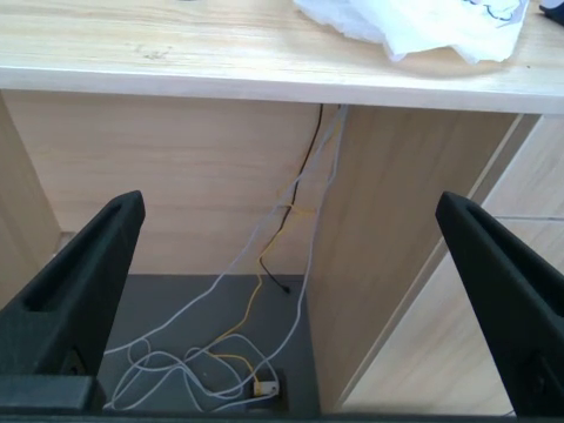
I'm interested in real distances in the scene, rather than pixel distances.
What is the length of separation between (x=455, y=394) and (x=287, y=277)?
0.632 m

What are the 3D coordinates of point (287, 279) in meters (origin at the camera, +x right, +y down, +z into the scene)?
(0.019, 0.236, 1.348)

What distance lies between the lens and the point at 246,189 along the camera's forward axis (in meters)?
1.078

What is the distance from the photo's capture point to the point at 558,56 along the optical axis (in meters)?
0.414

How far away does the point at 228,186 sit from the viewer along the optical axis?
1.063 meters

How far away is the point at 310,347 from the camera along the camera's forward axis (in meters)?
1.209

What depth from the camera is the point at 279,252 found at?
127.8 cm

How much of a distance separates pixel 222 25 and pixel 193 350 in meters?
1.021

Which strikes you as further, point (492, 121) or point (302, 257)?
point (302, 257)

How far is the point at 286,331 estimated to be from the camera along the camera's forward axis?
1230 mm

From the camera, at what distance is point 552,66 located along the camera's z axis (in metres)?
0.397

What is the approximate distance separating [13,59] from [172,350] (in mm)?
1050

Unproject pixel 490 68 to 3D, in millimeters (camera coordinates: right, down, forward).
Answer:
(202, -138, 385)

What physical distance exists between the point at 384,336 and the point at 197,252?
73.3 centimetres

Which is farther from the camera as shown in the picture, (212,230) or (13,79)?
(212,230)

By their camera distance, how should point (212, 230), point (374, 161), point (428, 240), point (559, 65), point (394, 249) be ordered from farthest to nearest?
1. point (212, 230)
2. point (374, 161)
3. point (394, 249)
4. point (428, 240)
5. point (559, 65)

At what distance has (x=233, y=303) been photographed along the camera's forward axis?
127.0 centimetres
